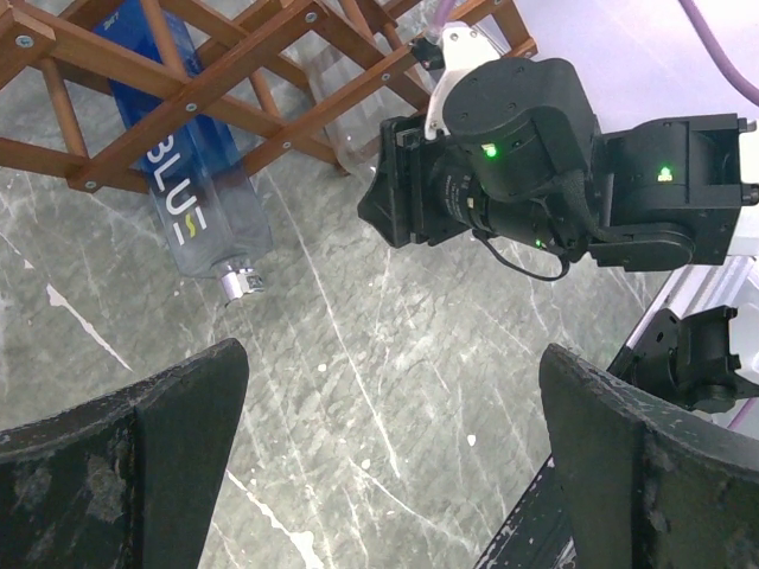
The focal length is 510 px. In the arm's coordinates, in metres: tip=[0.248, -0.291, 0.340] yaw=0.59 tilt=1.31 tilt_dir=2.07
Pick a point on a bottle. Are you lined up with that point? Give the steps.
Bottle: pixel (216, 228)
Going straight down, the gripper lands at: (276, 451)
Gap right in the picture ~ -0.072 m
Gap up in the picture ~ 0.147 m
Picture right, in the arm's axes = (cos(yaw), sin(yaw)) = (cos(0.59), sin(0.59)) = (0.831, 0.556)
Picture up, in the arm's axes = (-sin(yaw), cos(yaw)) = (-0.556, 0.831)
Move = gap right * picture right + gap up * picture up = -0.072 * (0.831, 0.556) + 0.147 * (-0.556, 0.831) = (-0.142, 0.082) m
Target = tip + move = (0.248, -0.291) + (-0.142, 0.082) = (0.106, -0.209) m
Length of the move = sqrt((-0.142)**2 + 0.082**2) = 0.164 m
Lined up (within 0.02 m)? 0.164 >= 0.02, so no
